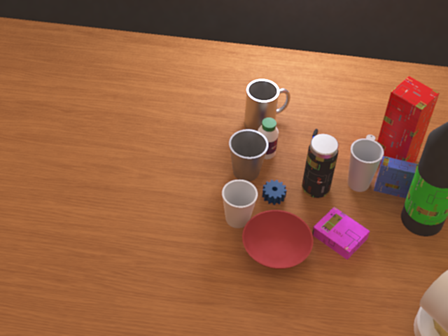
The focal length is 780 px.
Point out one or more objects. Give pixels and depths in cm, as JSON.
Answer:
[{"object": "bowl", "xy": [277, 239], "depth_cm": 156.3}]

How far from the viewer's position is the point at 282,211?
1.569 meters

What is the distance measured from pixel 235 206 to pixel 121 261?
0.247 m

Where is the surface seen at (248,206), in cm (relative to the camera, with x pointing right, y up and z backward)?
(4.7, -7.4, -151.5)

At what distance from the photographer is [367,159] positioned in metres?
1.646

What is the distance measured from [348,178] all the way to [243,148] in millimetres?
233

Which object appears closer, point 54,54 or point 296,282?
point 296,282

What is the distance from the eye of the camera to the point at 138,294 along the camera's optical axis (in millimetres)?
1473

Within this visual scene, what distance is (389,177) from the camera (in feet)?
5.298

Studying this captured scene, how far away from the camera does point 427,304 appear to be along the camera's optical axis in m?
1.369

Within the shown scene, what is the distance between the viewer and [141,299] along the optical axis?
57.72 inches

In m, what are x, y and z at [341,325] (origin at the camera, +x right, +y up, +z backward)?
(0.218, -0.293, -1.446)

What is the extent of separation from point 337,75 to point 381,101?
5.08 inches

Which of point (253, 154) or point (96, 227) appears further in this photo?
point (253, 154)

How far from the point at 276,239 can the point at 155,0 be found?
77.3 cm

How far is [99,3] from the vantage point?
203.0cm

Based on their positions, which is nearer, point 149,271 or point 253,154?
point 149,271

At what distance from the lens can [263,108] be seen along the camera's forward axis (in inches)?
66.37
